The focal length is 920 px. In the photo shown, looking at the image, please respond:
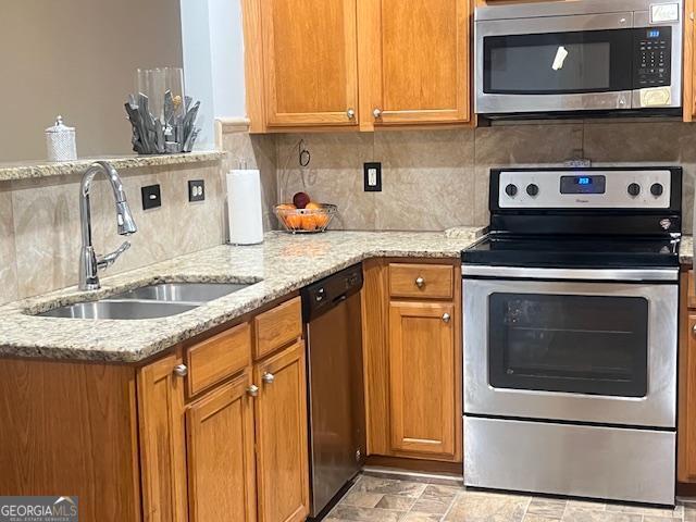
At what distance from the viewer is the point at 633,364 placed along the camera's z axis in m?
3.19

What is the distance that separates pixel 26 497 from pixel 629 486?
6.81 feet

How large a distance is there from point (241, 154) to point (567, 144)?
1.34m

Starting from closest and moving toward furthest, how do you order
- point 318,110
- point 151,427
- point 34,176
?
1. point 151,427
2. point 34,176
3. point 318,110

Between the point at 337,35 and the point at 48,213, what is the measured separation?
152cm

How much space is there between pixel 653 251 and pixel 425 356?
90 cm

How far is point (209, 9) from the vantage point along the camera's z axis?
146 inches

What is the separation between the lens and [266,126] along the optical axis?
387cm

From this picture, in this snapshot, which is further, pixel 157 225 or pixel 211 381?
pixel 157 225

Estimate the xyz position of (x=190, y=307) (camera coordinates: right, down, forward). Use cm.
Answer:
(-47, 14, 273)

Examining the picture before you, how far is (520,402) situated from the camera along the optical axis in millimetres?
3328

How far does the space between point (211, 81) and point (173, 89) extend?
37 cm

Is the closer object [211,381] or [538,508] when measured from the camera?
[211,381]

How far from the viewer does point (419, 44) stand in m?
3.58

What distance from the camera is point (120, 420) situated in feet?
6.68

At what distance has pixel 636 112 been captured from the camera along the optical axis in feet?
11.1

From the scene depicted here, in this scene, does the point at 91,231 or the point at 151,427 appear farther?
the point at 91,231

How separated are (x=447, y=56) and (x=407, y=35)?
0.18 m

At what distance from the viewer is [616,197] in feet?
11.5

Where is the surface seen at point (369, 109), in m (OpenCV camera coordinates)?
(0.09, -0.61, 3.71)

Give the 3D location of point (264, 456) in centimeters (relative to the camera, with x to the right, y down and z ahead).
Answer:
(-24, 57, 269)

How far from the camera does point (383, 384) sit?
3535 millimetres

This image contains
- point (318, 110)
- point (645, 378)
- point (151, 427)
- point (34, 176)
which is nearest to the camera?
point (151, 427)
